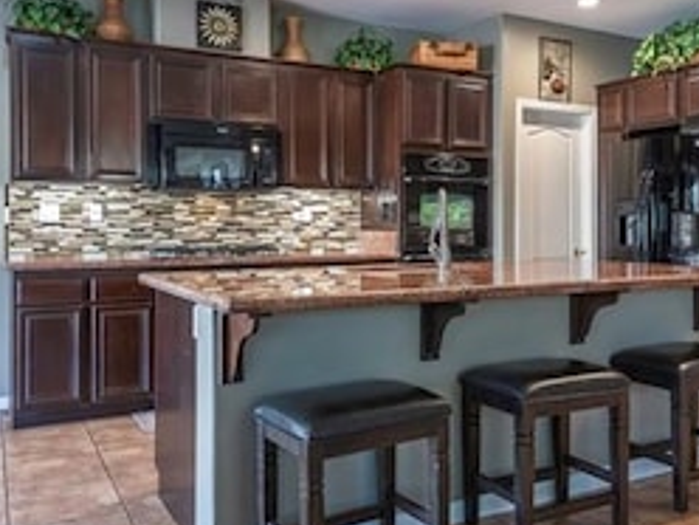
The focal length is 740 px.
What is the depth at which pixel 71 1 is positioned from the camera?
179 inches

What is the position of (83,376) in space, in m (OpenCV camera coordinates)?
(-1.52, 0.64, 4.33)

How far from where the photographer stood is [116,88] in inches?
183

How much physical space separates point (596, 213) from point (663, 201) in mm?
883

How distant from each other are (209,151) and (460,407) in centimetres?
281

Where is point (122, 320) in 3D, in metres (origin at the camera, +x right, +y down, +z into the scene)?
(-1.33, 0.33, 4.41)

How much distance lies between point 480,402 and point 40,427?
272 centimetres

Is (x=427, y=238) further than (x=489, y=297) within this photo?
Yes

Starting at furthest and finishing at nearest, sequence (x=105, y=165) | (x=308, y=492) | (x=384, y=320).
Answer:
(x=105, y=165) > (x=384, y=320) > (x=308, y=492)

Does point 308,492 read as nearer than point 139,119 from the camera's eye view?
Yes

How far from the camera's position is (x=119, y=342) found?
14.5 ft

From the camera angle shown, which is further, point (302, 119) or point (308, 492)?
point (302, 119)

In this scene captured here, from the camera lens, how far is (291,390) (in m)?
2.47

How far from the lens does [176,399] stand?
2769 mm

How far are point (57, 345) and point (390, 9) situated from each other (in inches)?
129

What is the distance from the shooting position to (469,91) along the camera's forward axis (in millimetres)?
5497

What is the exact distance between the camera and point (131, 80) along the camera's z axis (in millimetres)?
4664

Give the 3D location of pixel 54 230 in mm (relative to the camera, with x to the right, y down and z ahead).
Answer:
(-1891, -225, 4816)

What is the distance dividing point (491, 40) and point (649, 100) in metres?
1.28

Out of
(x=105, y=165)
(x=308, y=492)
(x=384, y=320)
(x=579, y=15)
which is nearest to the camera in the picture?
(x=308, y=492)

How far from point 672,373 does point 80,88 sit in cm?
371

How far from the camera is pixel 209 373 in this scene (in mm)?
2425

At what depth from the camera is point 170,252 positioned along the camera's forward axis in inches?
199
